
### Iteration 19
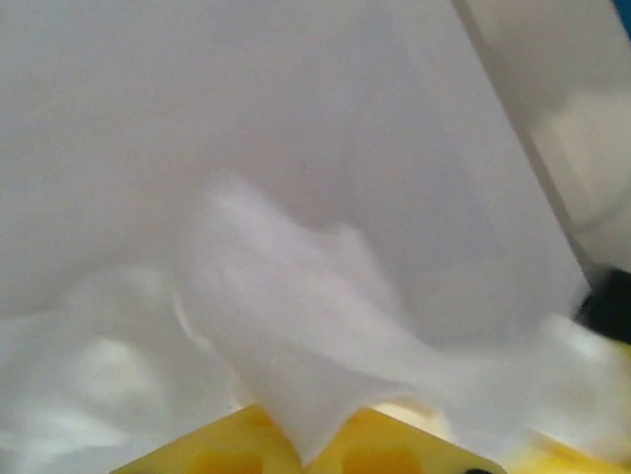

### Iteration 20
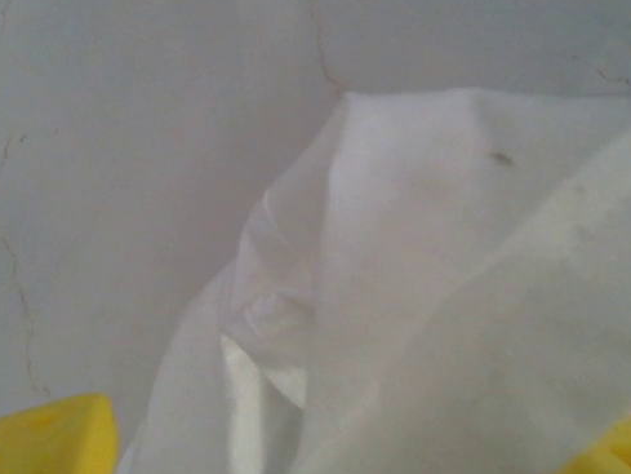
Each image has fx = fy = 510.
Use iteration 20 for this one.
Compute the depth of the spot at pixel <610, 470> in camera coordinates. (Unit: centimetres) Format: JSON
{"answer_cm": 6.5}
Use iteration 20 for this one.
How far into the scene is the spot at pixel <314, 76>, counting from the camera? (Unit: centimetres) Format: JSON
{"answer_cm": 39.0}

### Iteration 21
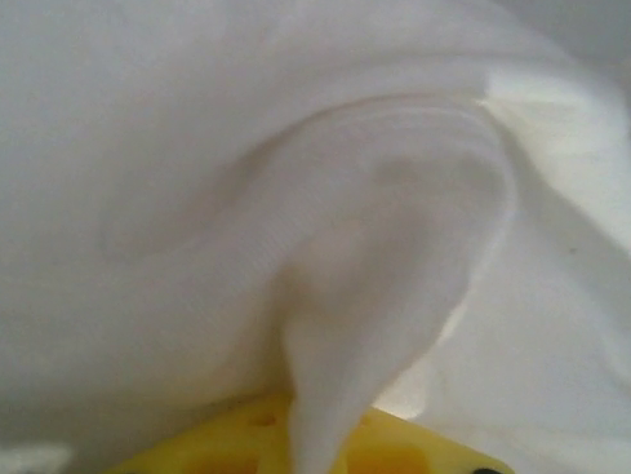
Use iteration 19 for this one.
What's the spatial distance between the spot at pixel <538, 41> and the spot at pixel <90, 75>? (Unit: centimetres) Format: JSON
{"answer_cm": 52.2}
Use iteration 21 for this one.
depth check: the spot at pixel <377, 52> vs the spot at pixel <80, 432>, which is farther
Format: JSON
{"answer": "spot at pixel <377, 52>"}
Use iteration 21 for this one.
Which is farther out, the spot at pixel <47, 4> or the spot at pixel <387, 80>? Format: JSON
{"answer": "spot at pixel <387, 80>"}
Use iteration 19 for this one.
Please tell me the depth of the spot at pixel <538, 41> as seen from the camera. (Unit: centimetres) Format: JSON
{"answer_cm": 60.2}
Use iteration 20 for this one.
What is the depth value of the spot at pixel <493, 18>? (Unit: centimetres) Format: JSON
{"answer_cm": 42.3}
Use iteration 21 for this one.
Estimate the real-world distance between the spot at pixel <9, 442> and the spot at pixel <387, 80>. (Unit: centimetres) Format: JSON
{"answer_cm": 13.6}
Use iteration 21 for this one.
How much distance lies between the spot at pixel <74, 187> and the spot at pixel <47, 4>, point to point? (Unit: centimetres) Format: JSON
{"answer_cm": 4.8}
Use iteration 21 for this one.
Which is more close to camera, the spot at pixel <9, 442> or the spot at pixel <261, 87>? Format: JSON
{"answer": "spot at pixel <9, 442>"}
